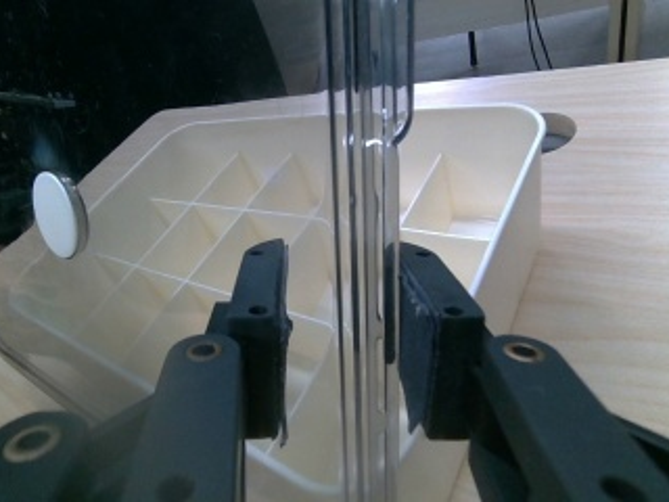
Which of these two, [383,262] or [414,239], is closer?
[383,262]

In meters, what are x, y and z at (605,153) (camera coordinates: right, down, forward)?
(0.166, -0.060, 0.293)

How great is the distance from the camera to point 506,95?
37.4cm

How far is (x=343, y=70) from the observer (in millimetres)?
72

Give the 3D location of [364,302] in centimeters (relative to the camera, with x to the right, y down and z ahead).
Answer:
(0.5, 0.9, 8.3)

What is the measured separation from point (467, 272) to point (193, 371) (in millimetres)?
194

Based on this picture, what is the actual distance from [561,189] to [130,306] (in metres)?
0.251

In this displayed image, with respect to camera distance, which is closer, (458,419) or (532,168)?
(458,419)

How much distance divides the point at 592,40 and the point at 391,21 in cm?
171.1

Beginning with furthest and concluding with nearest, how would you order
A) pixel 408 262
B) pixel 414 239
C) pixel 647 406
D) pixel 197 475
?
pixel 414 239 → pixel 647 406 → pixel 408 262 → pixel 197 475

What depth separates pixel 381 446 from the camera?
9.4cm

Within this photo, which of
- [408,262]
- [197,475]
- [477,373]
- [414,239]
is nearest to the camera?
[197,475]

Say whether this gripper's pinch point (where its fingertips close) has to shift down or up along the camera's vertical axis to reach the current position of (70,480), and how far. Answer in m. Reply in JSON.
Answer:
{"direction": "down", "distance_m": 0.020}

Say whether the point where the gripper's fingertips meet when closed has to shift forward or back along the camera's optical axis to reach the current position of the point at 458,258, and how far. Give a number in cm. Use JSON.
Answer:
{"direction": "forward", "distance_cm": 11.7}

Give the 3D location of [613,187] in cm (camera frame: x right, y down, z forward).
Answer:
(15.9, -3.7, 27.3)

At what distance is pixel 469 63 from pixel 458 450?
1.721 m

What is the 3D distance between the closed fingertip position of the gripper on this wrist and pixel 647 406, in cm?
15.7

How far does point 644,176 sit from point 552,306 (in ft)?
0.337

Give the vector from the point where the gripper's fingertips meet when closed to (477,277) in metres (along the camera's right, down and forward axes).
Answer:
(0.050, 0.003, 0.051)

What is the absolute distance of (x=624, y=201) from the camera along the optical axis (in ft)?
0.863

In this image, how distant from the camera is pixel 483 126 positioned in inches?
9.54

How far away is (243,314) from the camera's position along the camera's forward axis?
0.072 metres

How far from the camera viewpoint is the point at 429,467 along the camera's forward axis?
15.3 cm

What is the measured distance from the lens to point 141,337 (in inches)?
6.98

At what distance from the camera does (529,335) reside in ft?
0.744

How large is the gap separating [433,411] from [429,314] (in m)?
0.016

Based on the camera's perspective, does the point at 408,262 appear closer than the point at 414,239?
Yes
